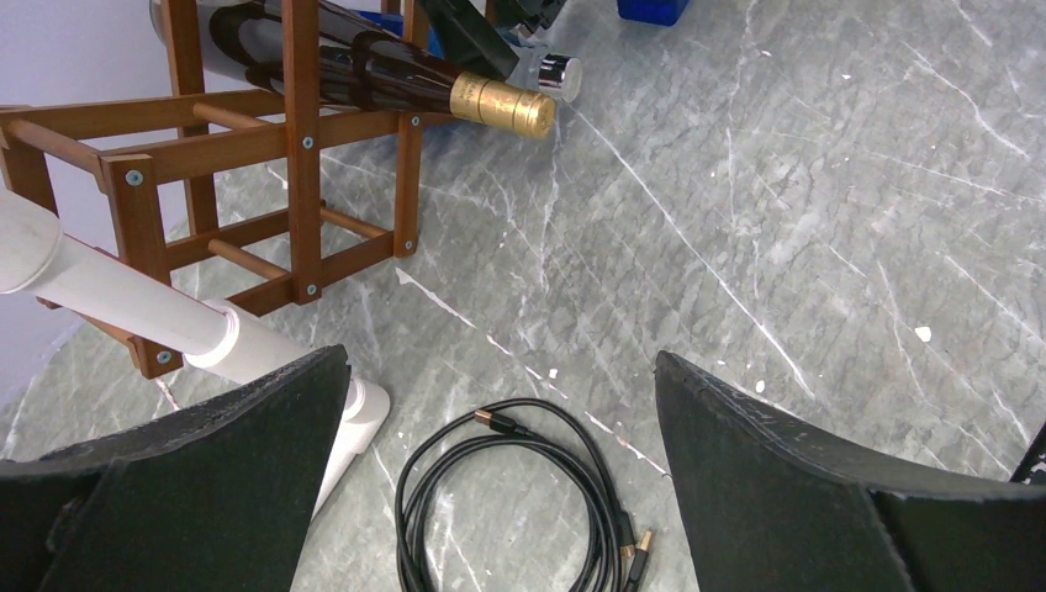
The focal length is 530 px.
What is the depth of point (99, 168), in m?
0.252
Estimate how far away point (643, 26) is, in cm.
50.3
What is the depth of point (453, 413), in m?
0.407
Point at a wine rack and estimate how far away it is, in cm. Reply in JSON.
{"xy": [45, 130], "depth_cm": 29.3}
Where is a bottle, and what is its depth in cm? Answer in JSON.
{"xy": [379, 74], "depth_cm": 36.0}
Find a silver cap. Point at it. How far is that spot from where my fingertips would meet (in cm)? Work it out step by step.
Where the fingertips would meet: at (499, 362), depth ≈ 14.9 cm
Silver cap: at (560, 67), depth ≈ 40.0 cm
Forward = object depth - fingertip depth = 40.0 - 14.9 = 25.1 cm
Right of the fingertips ≈ 3.5 cm
Down from the fingertips ≈ -19.2 cm
Total distance = sqrt(forward^2 + right^2 + down^2) = sqrt(25.1^2 + 3.5^2 + (-19.2)^2) = 31.8 cm
